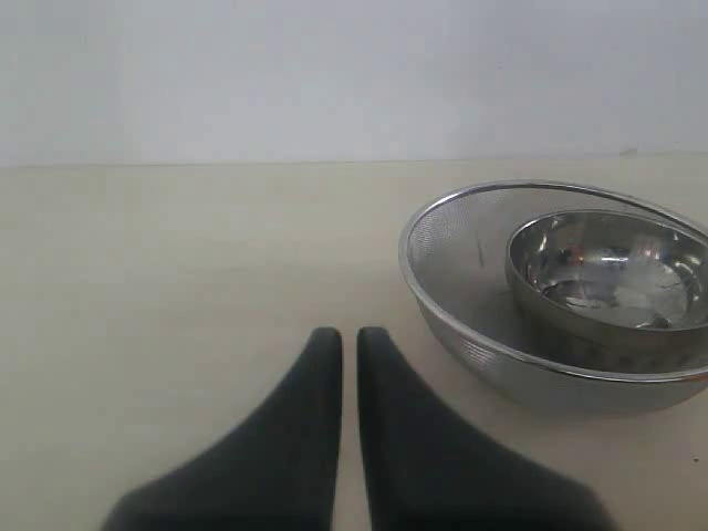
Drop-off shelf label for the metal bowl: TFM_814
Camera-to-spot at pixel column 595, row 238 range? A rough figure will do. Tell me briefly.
That's 0.38m.

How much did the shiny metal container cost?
I can't tell its price from the photo.

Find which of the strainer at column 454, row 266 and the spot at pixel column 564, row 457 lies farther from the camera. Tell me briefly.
Looks like the strainer at column 454, row 266.

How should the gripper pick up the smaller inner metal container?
Pinch its rim and lift straight up

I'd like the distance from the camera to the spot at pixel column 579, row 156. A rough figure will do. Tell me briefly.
0.62m.

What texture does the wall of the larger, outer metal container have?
A fine mesh

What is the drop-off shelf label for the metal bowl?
TFM_814

